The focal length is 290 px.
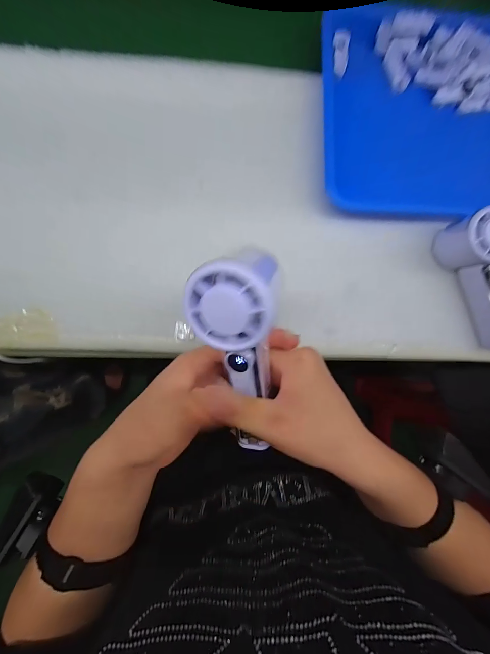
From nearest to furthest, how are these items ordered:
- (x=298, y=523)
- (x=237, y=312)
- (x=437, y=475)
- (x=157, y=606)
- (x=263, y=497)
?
(x=237, y=312)
(x=157, y=606)
(x=437, y=475)
(x=298, y=523)
(x=263, y=497)

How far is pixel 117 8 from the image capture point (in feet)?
3.06

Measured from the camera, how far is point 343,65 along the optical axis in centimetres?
35.4

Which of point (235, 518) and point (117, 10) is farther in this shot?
point (117, 10)

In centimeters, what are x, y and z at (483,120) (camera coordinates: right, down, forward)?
(31.4, -27.2, 38.0)

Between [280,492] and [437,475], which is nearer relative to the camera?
[437,475]

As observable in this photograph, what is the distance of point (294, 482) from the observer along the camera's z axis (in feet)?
1.07

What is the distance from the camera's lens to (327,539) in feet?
0.87

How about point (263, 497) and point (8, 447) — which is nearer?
point (263, 497)

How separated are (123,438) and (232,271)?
0.15 metres

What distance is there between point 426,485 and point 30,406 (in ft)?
2.07

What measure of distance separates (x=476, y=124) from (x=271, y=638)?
581 millimetres

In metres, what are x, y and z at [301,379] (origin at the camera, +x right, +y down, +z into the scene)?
(0.042, 0.039, 0.215)

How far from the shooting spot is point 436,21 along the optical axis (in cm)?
35.2

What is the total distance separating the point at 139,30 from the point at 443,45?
1101mm

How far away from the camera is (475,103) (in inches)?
14.56

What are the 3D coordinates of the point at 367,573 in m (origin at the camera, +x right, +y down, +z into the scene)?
(0.096, 0.193, 0.225)

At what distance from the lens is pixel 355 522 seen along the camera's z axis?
274mm

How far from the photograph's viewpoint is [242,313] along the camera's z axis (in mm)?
170

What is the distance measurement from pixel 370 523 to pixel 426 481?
0.07 metres

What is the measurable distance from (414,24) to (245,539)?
61.1 centimetres

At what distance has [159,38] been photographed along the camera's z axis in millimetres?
1020

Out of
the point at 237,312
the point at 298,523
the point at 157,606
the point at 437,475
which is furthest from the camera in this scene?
the point at 298,523
